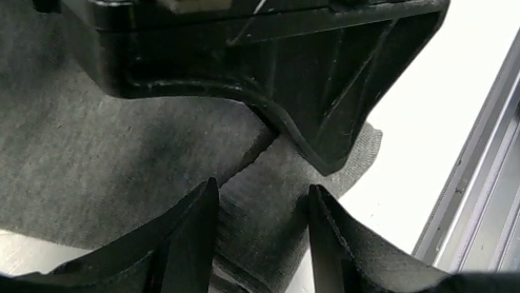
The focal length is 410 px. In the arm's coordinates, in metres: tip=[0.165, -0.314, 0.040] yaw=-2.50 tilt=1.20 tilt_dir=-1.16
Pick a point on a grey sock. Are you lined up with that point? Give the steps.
Grey sock: pixel (54, 160)
Spot straight below the gripper: (259, 192)
Error right in the picture ≈ -0.067 m
Error up in the picture ≈ 0.009 m
Picture right, in the arm's axes = (cos(yaw), sin(yaw)) = (cos(-2.50), sin(-2.50)) = (-0.801, -0.598)
Picture up, in the arm's axes = (-sin(yaw), cos(yaw)) = (0.598, -0.801)
Move = error right · picture right + error up · picture up = -0.067 · (-0.801, -0.598) + 0.009 · (0.598, -0.801) = (0.059, 0.033) m
New position = tip + move = (0.165, -0.314) + (0.059, 0.033) = (0.224, -0.281) m
Distance to move = √(0.059² + 0.033²) = 0.068 m
Lined up (within 0.02 m)? 0.068 ≥ 0.02, so no
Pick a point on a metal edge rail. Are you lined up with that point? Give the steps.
Metal edge rail: pixel (484, 206)
Spot straight below the gripper: (259, 192)
Error right in the picture ≈ 0.173 m
Error up in the picture ≈ 0.007 m (measured parallel to the ground, though from here the point appears below the landing spot)
Picture right, in the arm's axes = (cos(yaw), sin(yaw)) = (cos(-2.50), sin(-2.50)) = (-0.801, -0.598)
Picture up, in the arm's axes = (-sin(yaw), cos(yaw)) = (0.598, -0.801)
Move = error right · picture right + error up · picture up = 0.173 · (-0.801, -0.598) + 0.007 · (0.598, -0.801) = (-0.134, -0.109) m
New position = tip + move = (0.165, -0.314) + (-0.134, -0.109) = (0.031, -0.423) m
Distance to move = √((-0.134)² + (-0.109)²) = 0.173 m
Lined up (within 0.02 m)? 0.173 ≥ 0.02, so no
